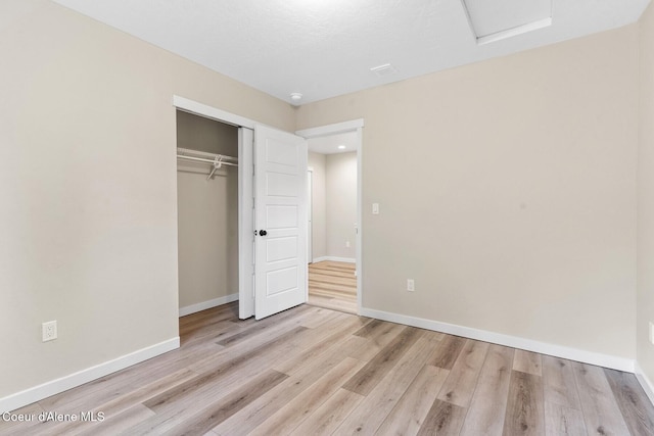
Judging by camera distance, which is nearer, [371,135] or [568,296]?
[568,296]

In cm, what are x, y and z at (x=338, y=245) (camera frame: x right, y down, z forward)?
(27, 64, 710)

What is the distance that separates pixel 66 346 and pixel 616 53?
4.36m

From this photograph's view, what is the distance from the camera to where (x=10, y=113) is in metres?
1.79

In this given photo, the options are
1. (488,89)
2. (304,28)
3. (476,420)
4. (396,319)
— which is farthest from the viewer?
(396,319)

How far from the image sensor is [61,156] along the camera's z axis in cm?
199

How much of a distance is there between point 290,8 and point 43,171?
1.88 m

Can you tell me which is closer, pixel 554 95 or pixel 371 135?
pixel 554 95

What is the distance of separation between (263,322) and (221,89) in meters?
2.41

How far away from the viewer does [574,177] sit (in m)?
2.38

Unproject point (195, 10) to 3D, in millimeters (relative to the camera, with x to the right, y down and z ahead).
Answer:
(-875, -1382, 2029)

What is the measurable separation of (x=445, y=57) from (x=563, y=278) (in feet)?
6.83

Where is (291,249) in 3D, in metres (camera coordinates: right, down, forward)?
(-0.43, 0.38, 3.70)

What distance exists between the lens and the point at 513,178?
2.61 m

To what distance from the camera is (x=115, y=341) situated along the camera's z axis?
2.25 metres

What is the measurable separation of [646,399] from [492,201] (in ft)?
5.24

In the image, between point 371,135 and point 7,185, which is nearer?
point 7,185

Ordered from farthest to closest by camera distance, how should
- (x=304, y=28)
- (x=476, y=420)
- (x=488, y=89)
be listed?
(x=488, y=89) > (x=304, y=28) > (x=476, y=420)

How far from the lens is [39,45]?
6.19ft

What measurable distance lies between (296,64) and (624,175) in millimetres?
2735

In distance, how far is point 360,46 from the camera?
246 cm

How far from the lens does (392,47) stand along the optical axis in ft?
8.20

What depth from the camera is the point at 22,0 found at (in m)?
1.82
